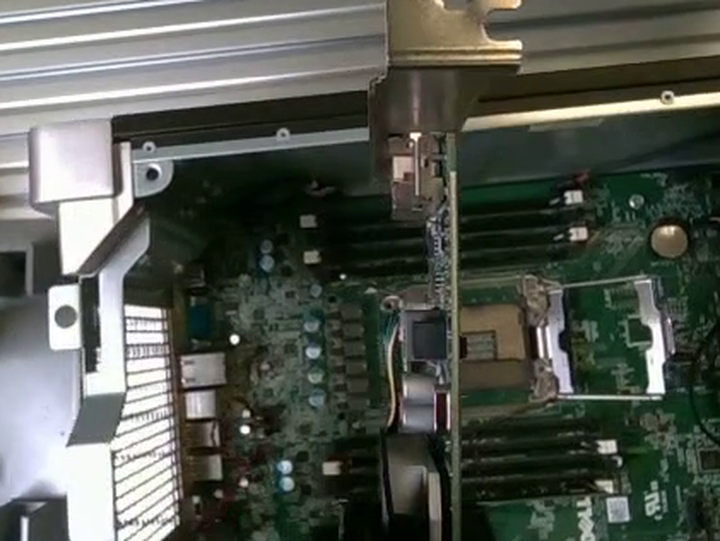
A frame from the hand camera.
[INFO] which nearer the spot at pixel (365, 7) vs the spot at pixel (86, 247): the spot at pixel (86, 247)
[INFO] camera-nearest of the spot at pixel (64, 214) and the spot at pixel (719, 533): the spot at pixel (64, 214)
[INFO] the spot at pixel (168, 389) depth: 14 inches
